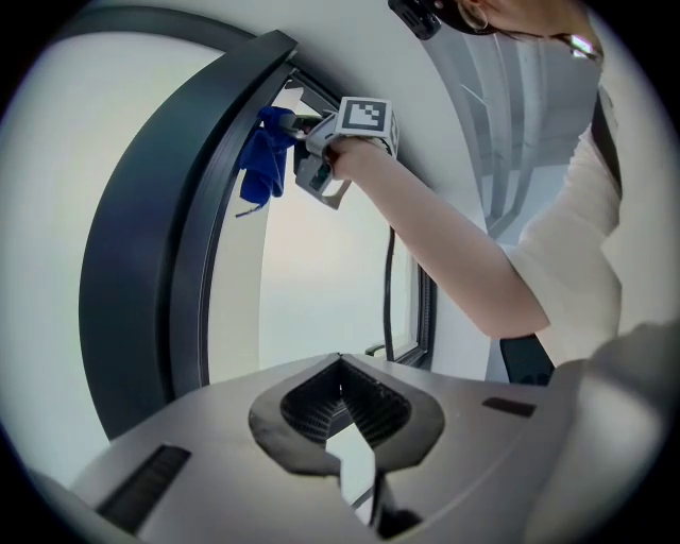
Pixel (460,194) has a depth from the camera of 66.1 centimetres.
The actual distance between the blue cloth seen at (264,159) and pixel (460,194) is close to 90.2 centimetres.
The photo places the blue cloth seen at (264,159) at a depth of 19.2 centimetres.
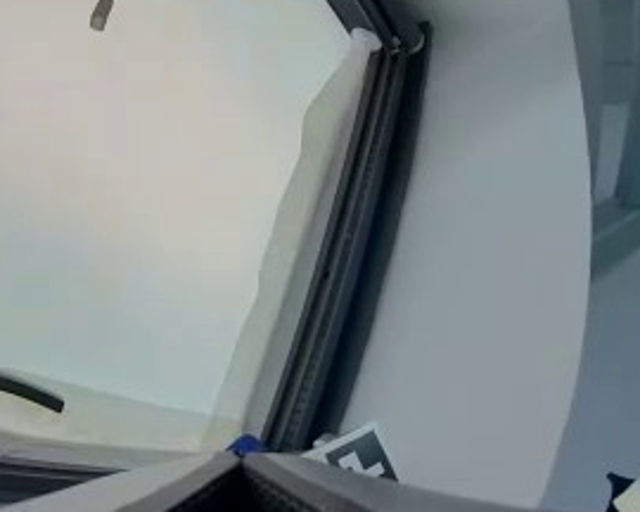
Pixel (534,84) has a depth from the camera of 51.4 centimetres.
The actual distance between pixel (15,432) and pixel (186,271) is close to 23.5 centimetres.
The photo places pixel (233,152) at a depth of 41.6 centimetres.
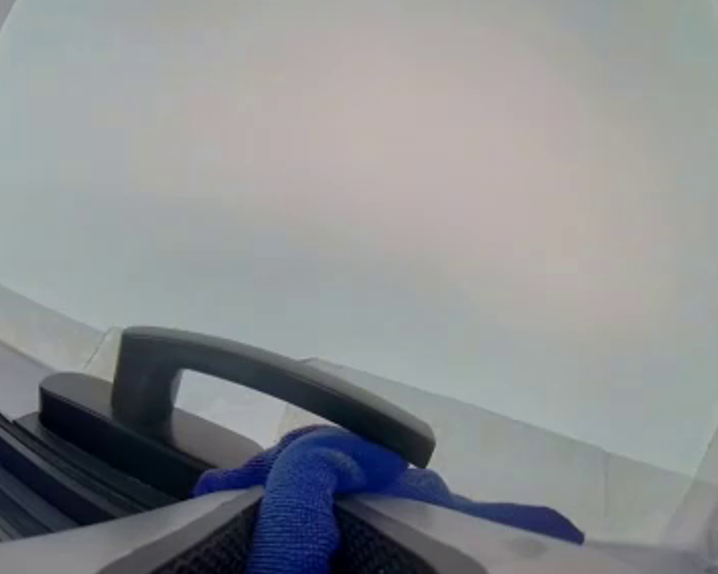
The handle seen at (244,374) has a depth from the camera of 9.5 centimetres.
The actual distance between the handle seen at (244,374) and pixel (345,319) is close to 4.9 centimetres.
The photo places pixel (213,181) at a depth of 12.9 centimetres.
